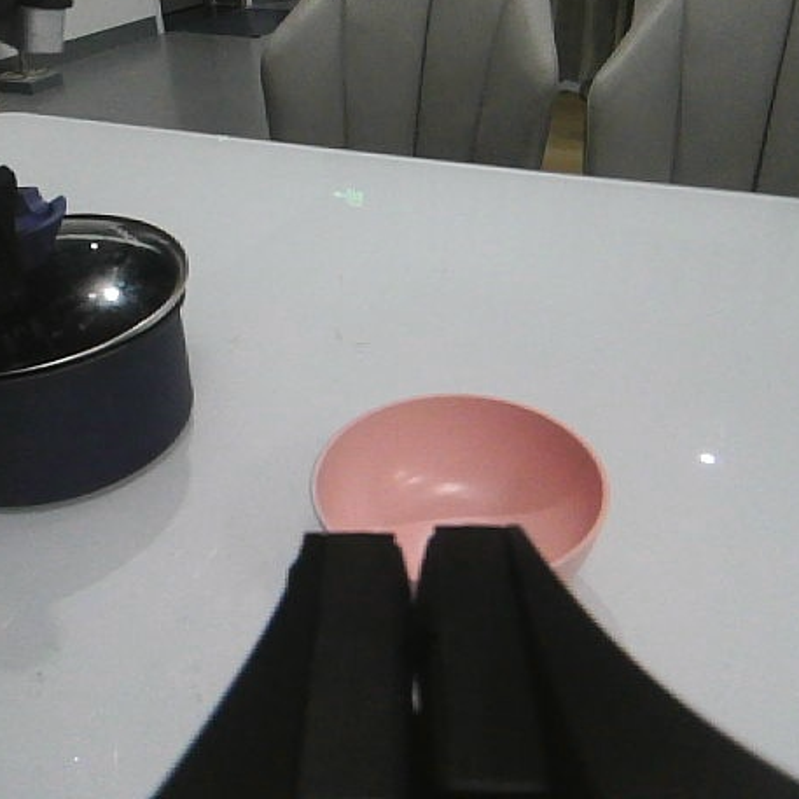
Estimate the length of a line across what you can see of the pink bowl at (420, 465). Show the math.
Physical size ≈ 13.1 cm
Edges: (313, 489), (605, 485)
Size in the image = √((605 - 313)² + (489 - 485)²) = 292 px
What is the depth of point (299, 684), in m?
0.079
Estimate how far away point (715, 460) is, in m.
0.492
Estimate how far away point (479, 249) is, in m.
0.746
